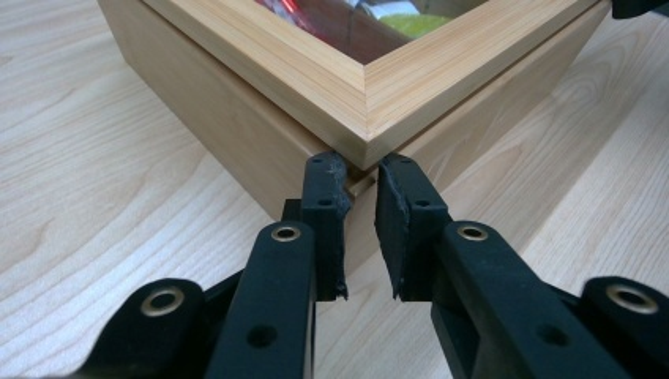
What distance is the spot at pixel [60, 270] from the camera at (centimeters)? A rough figure will do. Answer: 16 cm.
What is the distance between the camera and the spot at pixel [163, 22] (centimeters)? A rough figure will do. Answer: 15 cm.
What's the range from the camera to the spot at pixel [423, 56] (centimeters)? A rough figure will do. Answer: 11 cm.
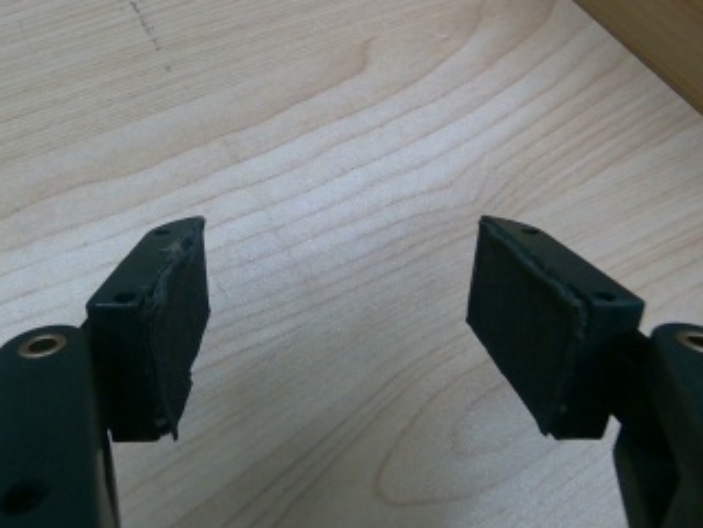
What distance is the spot at pixel [291, 232] from the camera at (centimeters)? A rough figure will do. Answer: 14 cm.
What is the distance between the camera and the spot at pixel [185, 421] (centimeters)? A rough figure will do. Answer: 11 cm.
What's the range from the camera to the spot at pixel [284, 133] (centimeters)? A rough figure will do. Answer: 15 cm.
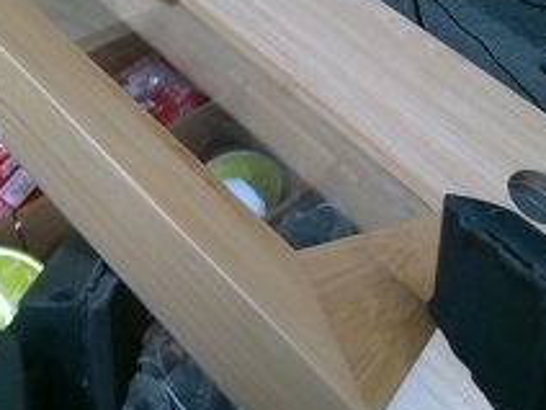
What distance is the spot at pixel [415, 1] from the camera at (centimeters)? A rough figure will do. Answer: 167 cm.
What is the distance between the camera and the spot at pixel [470, 341] (centimeters)? A rough figure will do. Answer: 9 cm.
What's the range from the camera to the spot at pixel [521, 60] (centimeters)? A rough figure will do. Answer: 160 cm.
